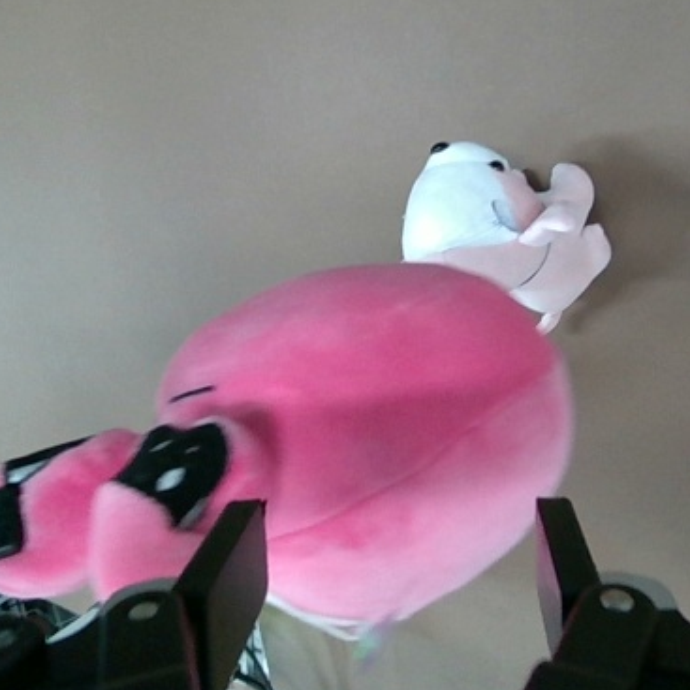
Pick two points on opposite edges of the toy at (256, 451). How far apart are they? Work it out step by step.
True span ≈ 12.0 cm
Edge pixels: (179, 352), (389, 622)
Span in pixels = √((389 - 179)² + (622 - 352)²) = 342 px
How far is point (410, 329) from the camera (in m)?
0.24
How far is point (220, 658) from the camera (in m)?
0.13
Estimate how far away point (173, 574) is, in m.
0.21
